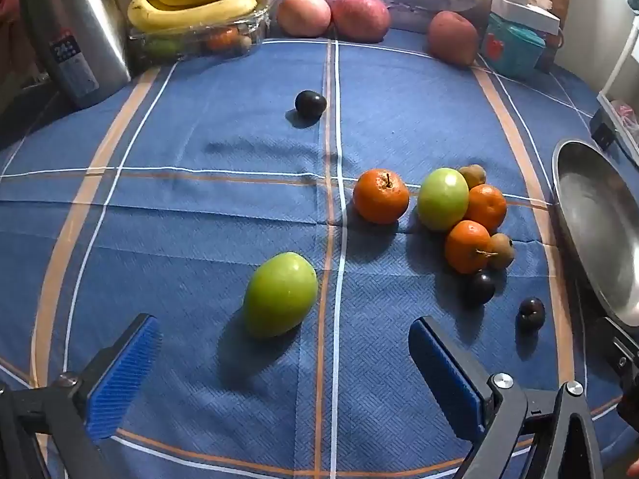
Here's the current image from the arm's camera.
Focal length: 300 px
What does the green apple at pixel (281, 293) measure lengthwise? 0.053 meters
Not the length, the width: how wide is the green apple at pixel (281, 293)? 0.037 meters
